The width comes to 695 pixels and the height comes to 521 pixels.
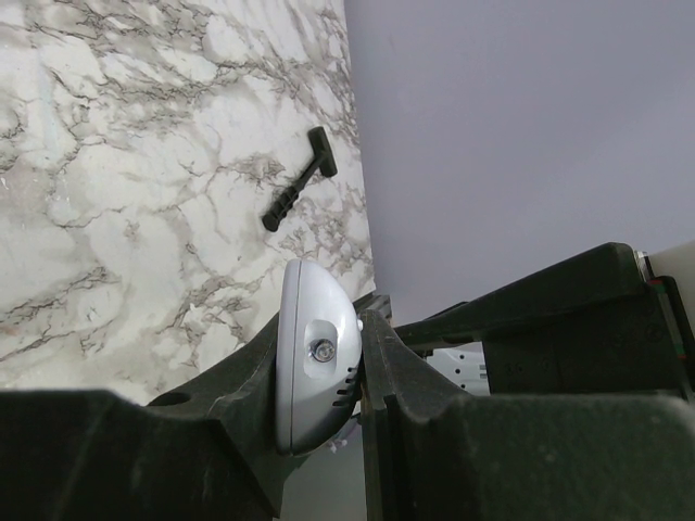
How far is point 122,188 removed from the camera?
0.311 meters

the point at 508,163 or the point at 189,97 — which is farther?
the point at 508,163

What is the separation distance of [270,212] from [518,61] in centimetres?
52.4

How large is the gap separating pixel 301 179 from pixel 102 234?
296 mm

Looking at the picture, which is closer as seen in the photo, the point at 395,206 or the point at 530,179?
the point at 530,179

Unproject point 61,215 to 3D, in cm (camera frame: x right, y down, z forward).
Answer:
(-18.4, -3.2, 26.7)

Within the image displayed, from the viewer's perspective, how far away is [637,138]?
0.662 metres

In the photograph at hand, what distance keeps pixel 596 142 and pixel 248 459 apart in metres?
0.778

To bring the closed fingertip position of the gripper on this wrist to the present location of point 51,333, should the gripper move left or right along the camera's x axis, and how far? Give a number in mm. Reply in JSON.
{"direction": "left", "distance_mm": 176}

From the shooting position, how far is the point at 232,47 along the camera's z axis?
0.451 meters

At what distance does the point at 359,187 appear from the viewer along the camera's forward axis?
78.7 cm

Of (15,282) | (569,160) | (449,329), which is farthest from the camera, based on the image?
(569,160)

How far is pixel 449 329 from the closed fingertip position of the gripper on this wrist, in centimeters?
6.6

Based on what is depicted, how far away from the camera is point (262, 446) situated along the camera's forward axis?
0.276ft

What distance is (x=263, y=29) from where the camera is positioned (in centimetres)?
51.0

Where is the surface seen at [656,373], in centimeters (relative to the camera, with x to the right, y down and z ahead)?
(11.2, 4.0, 15.4)

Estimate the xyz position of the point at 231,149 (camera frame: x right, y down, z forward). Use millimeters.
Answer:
(-122, -120, 436)

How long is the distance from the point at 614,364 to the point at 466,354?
0.346m

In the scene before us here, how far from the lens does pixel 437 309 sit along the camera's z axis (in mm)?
823

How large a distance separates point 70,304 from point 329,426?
0.802 ft

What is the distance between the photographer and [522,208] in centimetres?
74.2

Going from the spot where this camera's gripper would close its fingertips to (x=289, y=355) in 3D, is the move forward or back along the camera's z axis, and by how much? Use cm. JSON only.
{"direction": "back", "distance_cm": 5.2}

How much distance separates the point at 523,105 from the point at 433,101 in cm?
15.6

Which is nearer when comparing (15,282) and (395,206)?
(15,282)

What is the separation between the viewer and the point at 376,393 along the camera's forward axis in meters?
0.079

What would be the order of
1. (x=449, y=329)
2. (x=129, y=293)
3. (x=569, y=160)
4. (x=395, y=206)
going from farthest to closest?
(x=395, y=206), (x=569, y=160), (x=129, y=293), (x=449, y=329)

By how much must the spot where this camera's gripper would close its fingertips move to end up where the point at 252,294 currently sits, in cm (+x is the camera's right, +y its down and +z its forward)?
(-9.8, 1.2, 30.3)
